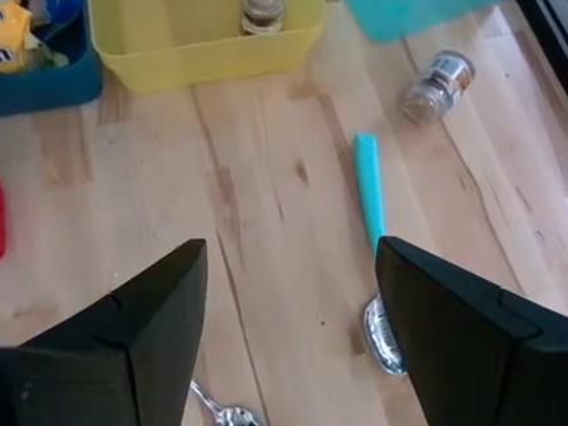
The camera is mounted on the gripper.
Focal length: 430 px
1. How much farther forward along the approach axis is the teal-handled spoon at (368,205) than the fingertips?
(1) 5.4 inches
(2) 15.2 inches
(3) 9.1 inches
3
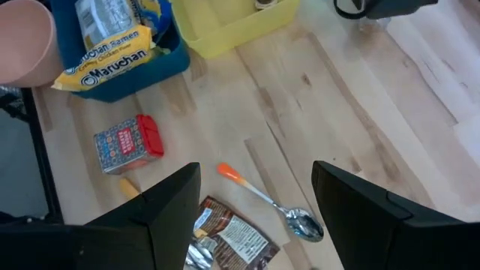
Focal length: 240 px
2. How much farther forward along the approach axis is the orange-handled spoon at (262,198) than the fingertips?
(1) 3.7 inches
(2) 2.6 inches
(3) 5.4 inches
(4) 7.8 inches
4
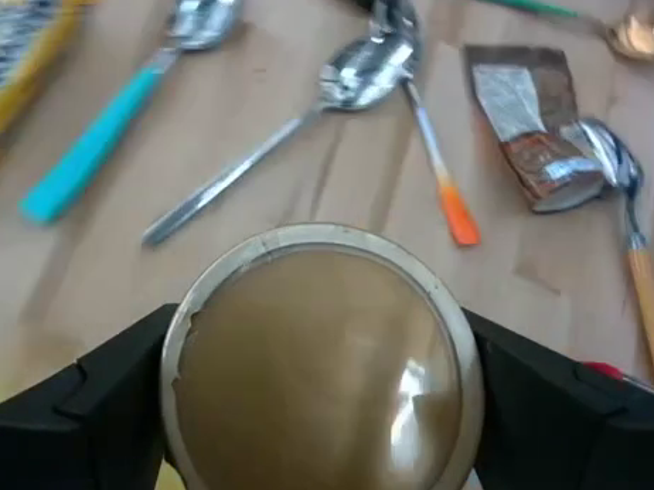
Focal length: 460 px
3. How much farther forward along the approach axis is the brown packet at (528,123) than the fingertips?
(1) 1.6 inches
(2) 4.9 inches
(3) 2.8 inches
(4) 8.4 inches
4
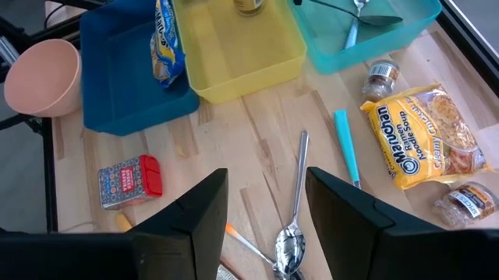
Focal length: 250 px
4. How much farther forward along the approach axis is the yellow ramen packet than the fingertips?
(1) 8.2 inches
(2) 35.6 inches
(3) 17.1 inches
1
